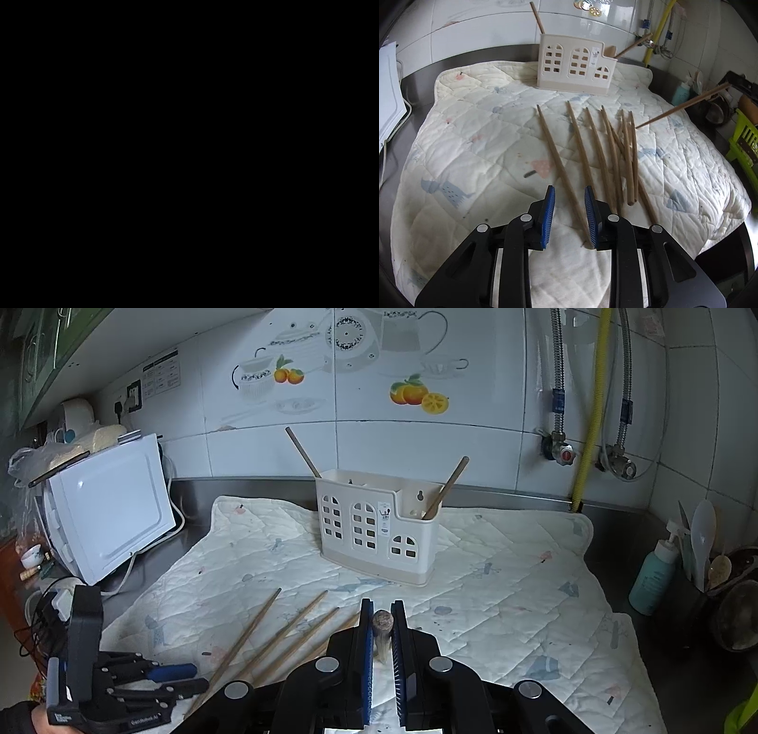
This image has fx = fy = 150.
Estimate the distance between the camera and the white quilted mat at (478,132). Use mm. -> approximately 191 millimetres
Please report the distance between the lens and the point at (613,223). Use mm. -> approximately 71 millimetres
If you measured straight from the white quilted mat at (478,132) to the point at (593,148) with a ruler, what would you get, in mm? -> approximately 175 millimetres
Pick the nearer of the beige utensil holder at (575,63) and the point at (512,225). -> the point at (512,225)
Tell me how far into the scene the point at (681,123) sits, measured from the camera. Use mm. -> approximately 341 millimetres
